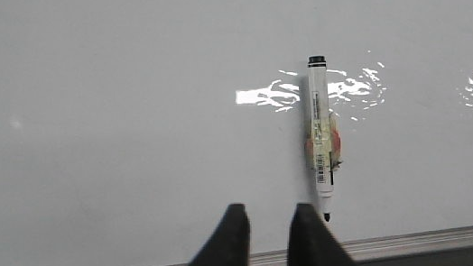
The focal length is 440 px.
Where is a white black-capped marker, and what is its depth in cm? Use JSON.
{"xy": [319, 137], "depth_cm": 36.0}
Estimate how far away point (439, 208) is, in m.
0.397
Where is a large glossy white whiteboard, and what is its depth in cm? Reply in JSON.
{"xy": [144, 74], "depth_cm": 36.6}
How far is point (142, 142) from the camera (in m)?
0.364
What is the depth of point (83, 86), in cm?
35.9
